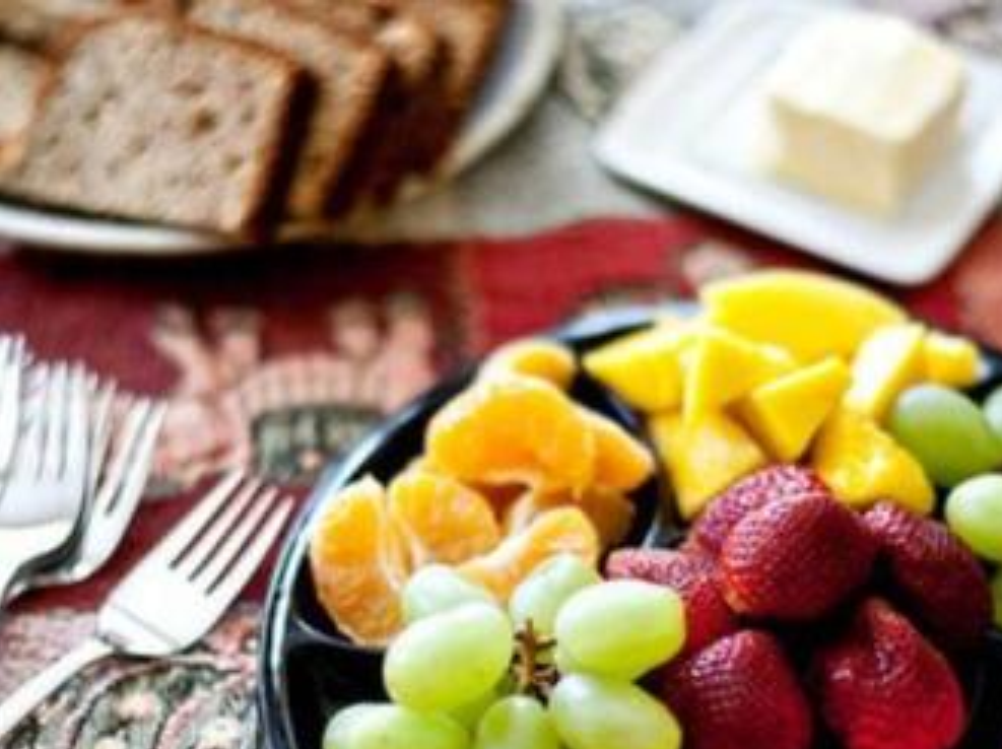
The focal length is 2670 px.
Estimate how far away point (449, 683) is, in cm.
61.4
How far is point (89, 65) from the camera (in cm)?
84.2
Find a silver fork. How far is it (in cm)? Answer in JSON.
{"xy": [74, 567], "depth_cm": 72.4}
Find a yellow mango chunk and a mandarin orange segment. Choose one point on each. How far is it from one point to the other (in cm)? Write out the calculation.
Yellow mango chunk: at (799, 312), depth ≈ 72.4 cm
Mandarin orange segment: at (360, 561), depth ≈ 67.5 cm
Gap across the image ≈ 13.5 cm
Depth gap = 72.4 - 67.5 = 4.9 cm
Straight-line distance = √(gap across the image² + depth gap²) = √(13.5² + 4.9²) = 14.4 cm
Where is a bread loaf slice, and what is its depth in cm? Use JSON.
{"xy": [156, 129], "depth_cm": 83.0}
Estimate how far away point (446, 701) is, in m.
0.617
